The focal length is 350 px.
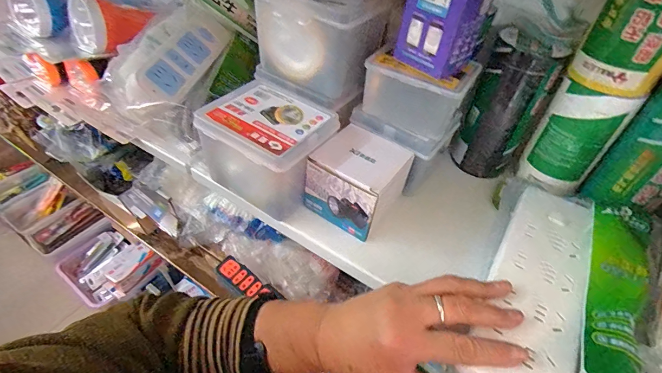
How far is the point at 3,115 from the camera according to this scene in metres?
1.047

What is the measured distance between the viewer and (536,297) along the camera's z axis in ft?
0.965

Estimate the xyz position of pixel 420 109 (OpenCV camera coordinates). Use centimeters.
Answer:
(8.7, -7.4, 33.8)

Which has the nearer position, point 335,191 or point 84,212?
point 335,191

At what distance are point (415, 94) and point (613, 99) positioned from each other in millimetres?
181

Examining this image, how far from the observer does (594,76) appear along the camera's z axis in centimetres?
32.0

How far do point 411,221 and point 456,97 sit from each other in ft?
0.664

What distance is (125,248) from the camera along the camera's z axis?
4.233ft

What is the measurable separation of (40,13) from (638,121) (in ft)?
2.474

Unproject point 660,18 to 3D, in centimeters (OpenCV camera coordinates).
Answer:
(25.4, -13.0, 26.9)

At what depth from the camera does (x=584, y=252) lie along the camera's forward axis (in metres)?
0.322

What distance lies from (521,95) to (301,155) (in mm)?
245

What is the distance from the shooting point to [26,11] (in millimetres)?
491

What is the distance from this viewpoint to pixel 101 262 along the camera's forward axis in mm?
1272

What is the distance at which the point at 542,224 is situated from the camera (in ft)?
1.150

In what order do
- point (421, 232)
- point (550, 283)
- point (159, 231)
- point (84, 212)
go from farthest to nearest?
1. point (84, 212)
2. point (159, 231)
3. point (421, 232)
4. point (550, 283)

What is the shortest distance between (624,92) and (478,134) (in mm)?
140

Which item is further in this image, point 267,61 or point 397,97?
point 267,61

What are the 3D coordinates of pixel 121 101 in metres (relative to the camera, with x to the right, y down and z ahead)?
(-0.216, -0.088, 0.359)

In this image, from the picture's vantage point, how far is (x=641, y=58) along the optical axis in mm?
291

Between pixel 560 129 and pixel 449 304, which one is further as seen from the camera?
pixel 560 129

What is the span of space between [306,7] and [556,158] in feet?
1.022

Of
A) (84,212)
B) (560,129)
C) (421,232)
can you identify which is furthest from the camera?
(84,212)
